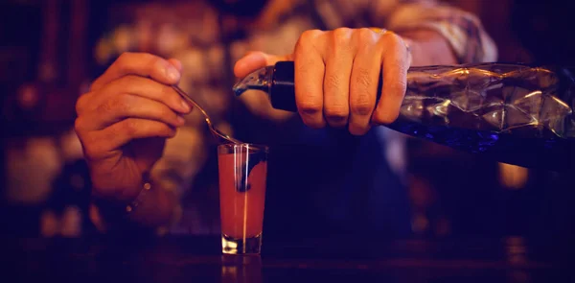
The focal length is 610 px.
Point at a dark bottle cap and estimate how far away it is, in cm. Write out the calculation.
Location: (283, 87)
Edge pixels: (283, 61), (284, 109)
Apparent size = √((284 - 283)² + (109 - 61)²) = 48 px
Real size ≈ 3.8 cm
Distance from the camera = focal length · real size / apparent size = 610 · 3.8 / 48 = 48.3 cm
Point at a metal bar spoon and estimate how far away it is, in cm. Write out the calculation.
Location: (206, 117)
Edge pixels: (173, 85), (234, 143)
Apparent size = √((234 - 173)² + (143 - 85)²) = 84 px
Real size ≈ 7.7 cm
Distance from the camera = focal length · real size / apparent size = 610 · 7.7 / 84 = 55.9 cm
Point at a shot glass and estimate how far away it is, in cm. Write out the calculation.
Location: (241, 197)
Edge pixels: (241, 253), (242, 144)
Apparent size = √((242 - 241)² + (253 - 144)²) = 109 px
Real size ≈ 8.9 cm
Distance from the camera = focal length · real size / apparent size = 610 · 8.9 / 109 = 49.8 cm
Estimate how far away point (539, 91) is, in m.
0.489
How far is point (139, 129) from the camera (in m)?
0.620
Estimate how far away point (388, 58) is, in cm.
47.5
